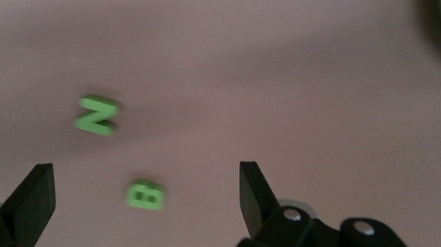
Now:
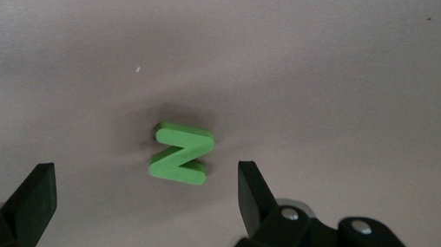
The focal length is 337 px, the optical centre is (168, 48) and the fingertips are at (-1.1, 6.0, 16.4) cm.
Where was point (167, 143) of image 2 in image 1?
[87, 108]
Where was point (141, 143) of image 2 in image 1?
[72, 105]
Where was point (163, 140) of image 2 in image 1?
[84, 105]
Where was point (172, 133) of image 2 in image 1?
[90, 101]
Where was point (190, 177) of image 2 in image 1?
[101, 130]
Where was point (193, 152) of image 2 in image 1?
[103, 115]
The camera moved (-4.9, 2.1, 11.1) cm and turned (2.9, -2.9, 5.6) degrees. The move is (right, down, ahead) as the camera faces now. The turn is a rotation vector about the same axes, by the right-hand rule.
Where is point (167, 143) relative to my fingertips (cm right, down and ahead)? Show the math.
In image 1: (87, 108)
Lens distortion: small
Corrected for the turn = (87, 108) rotated by (-2.9, 2.9, -5.6) degrees = (111, 132)
Shift in x = 111 - 167 = -56 px
Pixels from centre = 111 - 168 = -57 px
Depth = (focal length * move right - pixels from centre * move ahead) / shift = (337 * (-4.9) - (-57) * 11.1) / (-56) = (-1651.3 - (-632.7)) / (-56) = -1018.6 / (-56) = 18.2 cm
Right of the camera = (x - centre x) * depth / focal length = (167 - 168) * 18.2 / 337 = -0.1 cm
Down from the camera = (y - centre y) * depth / focal length = (143 - 48) * 18.2 / 337 = 5.1 cm
From the fingertips = (right, down, depth) - fingertips = (-0.1, 5.1, 18.2) - (-1.1, 6.0, 16.4) = (1.0, -0.9, 1.8) cm
Between the fingers? no
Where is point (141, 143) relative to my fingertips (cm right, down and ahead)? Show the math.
In image 1: (72, 105)
Lens distortion: small
Corrected for the turn = (72, 105) rotated by (-2.9, 2.9, -5.6) degrees = (96, 130)
Shift in x = 96 - 141 = -45 px
Pixels from centre = 96 - 168 = -72 px
Depth = (focal length * move right - pixels from centre * move ahead) / shift = (337 * (-4.9) - (-72) * 11.1) / (-45) = (-1651.3 - (-799.2)) / (-45) = -852.1 / (-45) = 18.9 cm
Right of the camera = (x - centre x) * depth / focal length = (141 - 168) * 18.9 / 337 = -1.5 cm
Down from the camera = (y - centre y) * depth / focal length = (143 - 48) * 18.9 / 337 = 5.3 cm
From the fingertips = (right, down, depth) - fingertips = (-1.5, 5.3, 18.9) - (-1.1, 6.0, 16.4) = (-0.4, -0.7, 2.5) cm
Between the fingers? no
